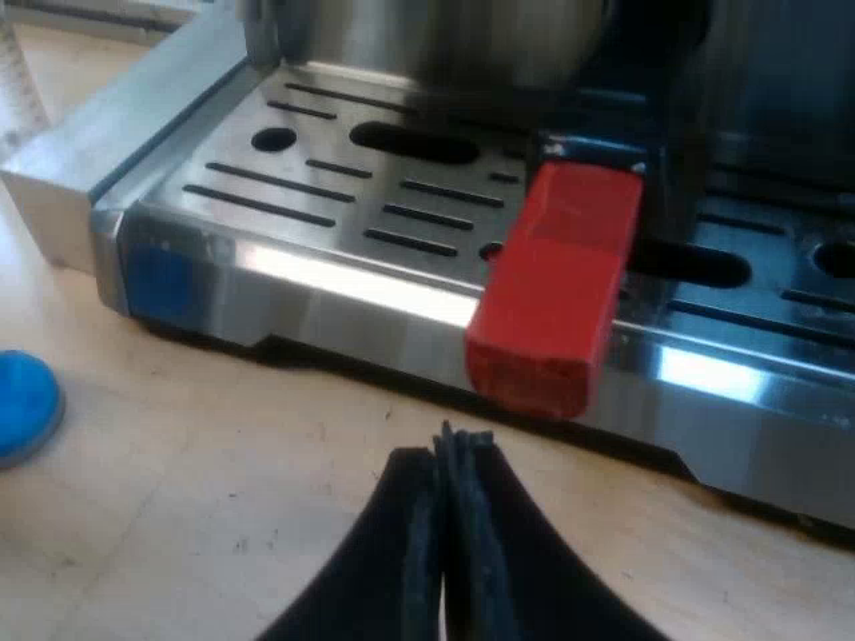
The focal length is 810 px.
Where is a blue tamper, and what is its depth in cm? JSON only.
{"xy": [20, 401], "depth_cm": 30.1}
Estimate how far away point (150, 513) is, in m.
0.284
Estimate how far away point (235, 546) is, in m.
0.274
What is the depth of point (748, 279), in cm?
26.9
